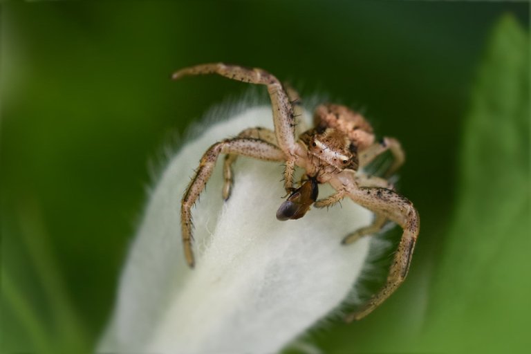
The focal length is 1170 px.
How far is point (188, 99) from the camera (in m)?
0.062
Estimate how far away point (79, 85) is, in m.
0.062
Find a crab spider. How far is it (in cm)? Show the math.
Pixel: (320, 166)
Edges: (173, 77), (417, 233)
Span in the image = √((417 - 173)² + (233 - 77)²) = 290 px
True span ≈ 1.2 cm
Depth = focal length × true span / span in the image = 1170 × 1.2 / 290 = 4.8 cm
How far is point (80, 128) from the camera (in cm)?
6.2
